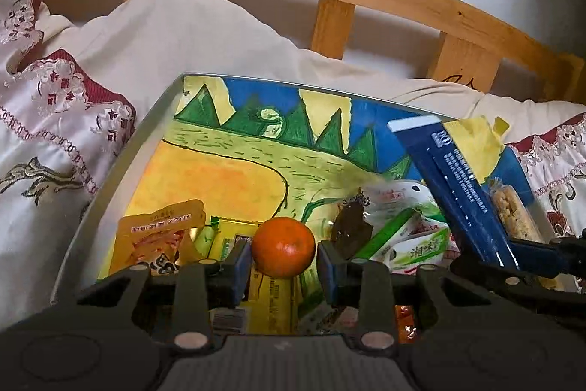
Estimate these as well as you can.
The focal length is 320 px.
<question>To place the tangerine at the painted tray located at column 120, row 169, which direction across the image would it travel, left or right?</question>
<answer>left</answer>
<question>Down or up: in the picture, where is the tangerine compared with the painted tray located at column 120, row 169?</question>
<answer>down</answer>
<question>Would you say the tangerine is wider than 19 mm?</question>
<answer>yes</answer>
